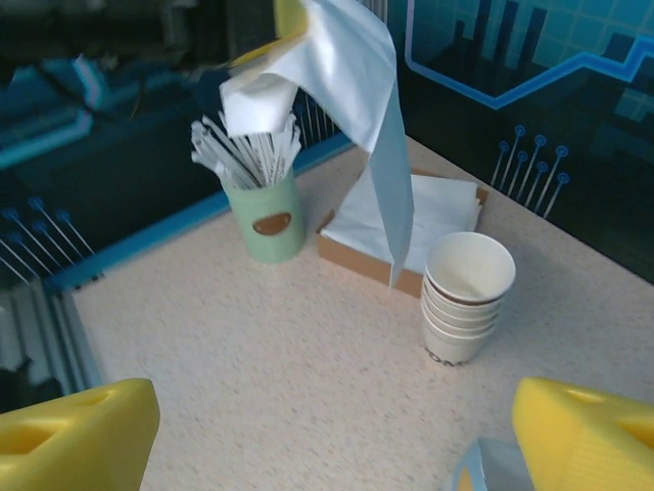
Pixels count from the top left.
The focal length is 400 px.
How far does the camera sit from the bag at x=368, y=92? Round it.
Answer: It's about 29 centimetres away.
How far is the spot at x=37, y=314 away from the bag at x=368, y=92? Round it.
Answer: 63 centimetres or so.
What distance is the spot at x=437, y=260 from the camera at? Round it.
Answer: It's 43 centimetres away.
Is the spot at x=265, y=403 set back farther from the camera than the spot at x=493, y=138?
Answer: No.
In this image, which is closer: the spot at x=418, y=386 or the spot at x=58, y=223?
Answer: The closer one is the spot at x=418, y=386.
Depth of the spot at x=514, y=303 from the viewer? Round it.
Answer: Close to 57 centimetres.
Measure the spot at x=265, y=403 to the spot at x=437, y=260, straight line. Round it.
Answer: Around 28 centimetres, point to point.
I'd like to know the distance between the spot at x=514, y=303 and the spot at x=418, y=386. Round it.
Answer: Around 19 centimetres, point to point.
